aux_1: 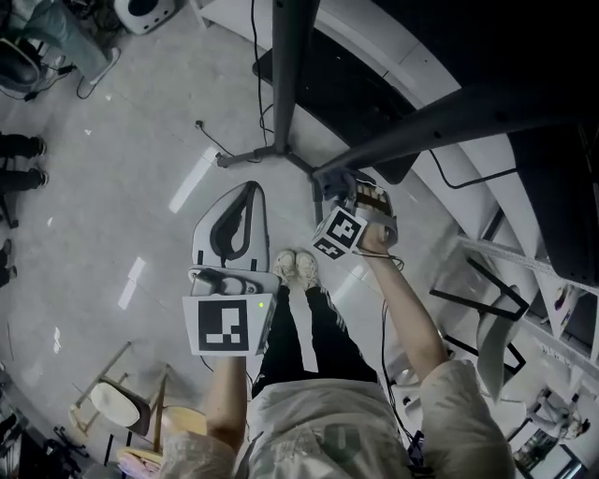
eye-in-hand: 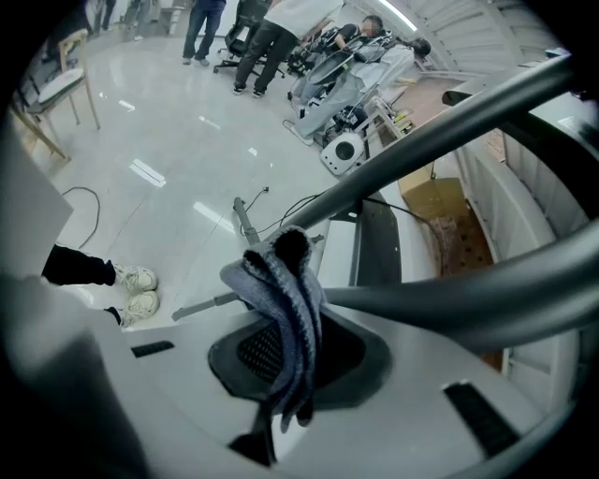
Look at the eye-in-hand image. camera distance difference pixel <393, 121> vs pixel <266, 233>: 56.8 cm
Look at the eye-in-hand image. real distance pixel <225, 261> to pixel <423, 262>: 94.7 cm
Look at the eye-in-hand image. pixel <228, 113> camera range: 89.6 cm
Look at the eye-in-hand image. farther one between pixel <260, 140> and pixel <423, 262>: Pixel <260, 140>
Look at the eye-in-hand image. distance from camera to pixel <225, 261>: 62.8 cm
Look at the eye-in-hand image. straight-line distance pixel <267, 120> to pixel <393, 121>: 161.5 cm
